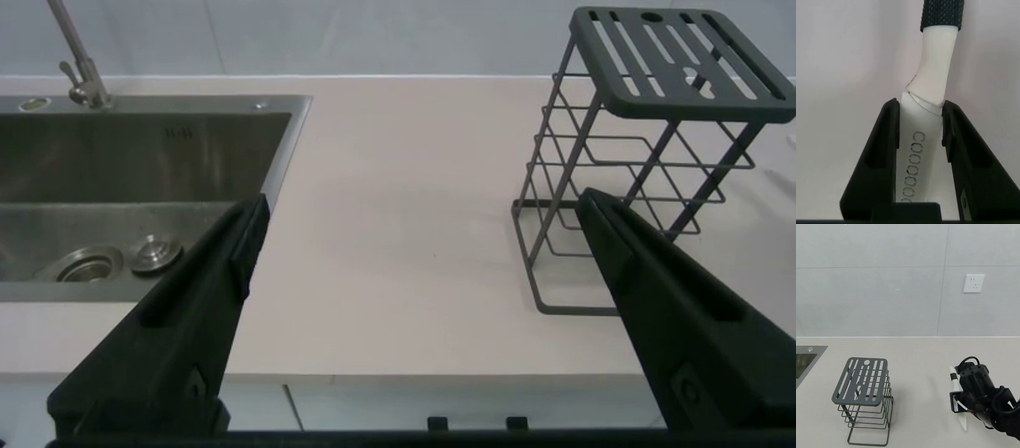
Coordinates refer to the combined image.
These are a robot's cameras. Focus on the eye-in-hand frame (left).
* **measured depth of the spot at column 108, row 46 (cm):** 70.3
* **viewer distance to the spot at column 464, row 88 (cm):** 70.4
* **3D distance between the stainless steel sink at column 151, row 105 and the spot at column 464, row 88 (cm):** 52.0
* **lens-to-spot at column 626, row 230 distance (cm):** 10.8
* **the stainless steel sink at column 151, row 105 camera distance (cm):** 65.1
